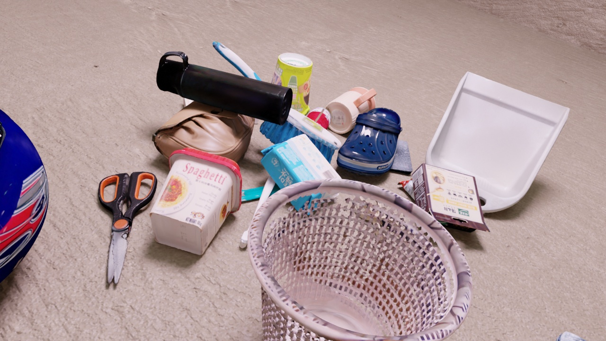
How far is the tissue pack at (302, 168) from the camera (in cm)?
76.8
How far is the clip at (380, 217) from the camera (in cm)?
75.7
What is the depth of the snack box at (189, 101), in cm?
96.3
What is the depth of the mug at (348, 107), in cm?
100.0
